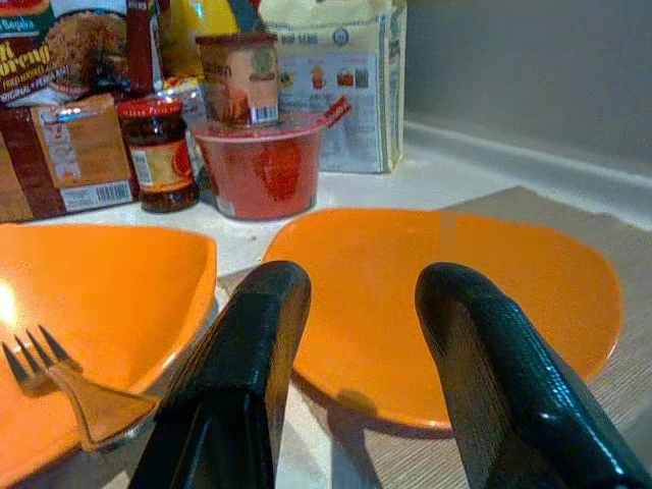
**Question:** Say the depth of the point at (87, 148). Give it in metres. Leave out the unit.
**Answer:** 0.406

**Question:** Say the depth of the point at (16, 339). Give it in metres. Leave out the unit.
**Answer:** 0.229

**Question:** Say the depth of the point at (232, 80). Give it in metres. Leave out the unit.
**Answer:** 0.367

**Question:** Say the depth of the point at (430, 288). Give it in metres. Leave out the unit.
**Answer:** 0.095

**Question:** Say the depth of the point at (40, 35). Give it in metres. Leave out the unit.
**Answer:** 0.363

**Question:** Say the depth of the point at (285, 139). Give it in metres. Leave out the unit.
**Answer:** 0.359

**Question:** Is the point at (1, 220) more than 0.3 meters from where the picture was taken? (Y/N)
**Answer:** Y

